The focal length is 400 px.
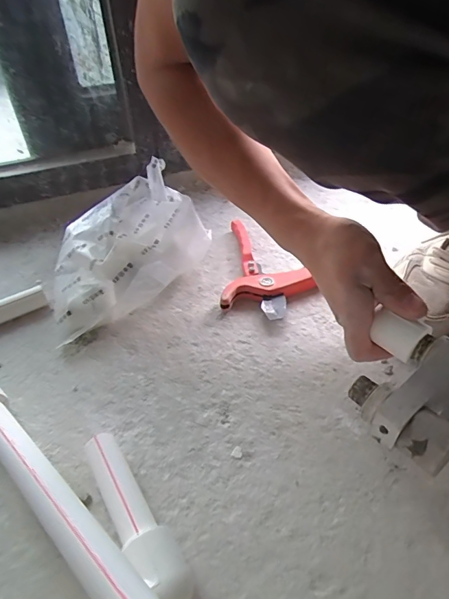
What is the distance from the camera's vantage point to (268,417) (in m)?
0.359

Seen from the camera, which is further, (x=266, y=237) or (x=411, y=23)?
(x=266, y=237)

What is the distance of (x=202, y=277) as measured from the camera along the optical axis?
513mm

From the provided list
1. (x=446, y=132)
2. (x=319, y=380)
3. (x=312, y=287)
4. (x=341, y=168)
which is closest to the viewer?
(x=446, y=132)

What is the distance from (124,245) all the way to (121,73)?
0.934 feet

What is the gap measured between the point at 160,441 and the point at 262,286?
20.8 cm

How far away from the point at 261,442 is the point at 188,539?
0.094 metres

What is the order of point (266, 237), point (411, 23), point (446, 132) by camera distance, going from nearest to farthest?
point (411, 23), point (446, 132), point (266, 237)

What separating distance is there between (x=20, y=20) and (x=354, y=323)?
0.538 m

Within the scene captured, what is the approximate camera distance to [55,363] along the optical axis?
1.360 feet

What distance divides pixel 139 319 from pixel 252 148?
8.76 inches

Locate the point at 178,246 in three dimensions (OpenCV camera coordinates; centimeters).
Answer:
(-5.1, -5.9, 44.7)

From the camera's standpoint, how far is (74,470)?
0.325 metres

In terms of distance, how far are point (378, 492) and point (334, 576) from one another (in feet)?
0.233

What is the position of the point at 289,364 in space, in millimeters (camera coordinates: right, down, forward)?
(66, 66, 404)

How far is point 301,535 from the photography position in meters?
0.289

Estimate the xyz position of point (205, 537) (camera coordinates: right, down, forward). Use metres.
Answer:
(-0.014, 0.171, 0.288)

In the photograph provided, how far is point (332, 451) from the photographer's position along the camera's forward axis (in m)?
0.334

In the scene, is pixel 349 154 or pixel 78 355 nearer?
pixel 349 154

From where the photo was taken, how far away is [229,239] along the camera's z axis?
581mm

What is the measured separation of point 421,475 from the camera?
0.316 meters

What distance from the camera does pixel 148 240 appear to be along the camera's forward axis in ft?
1.410
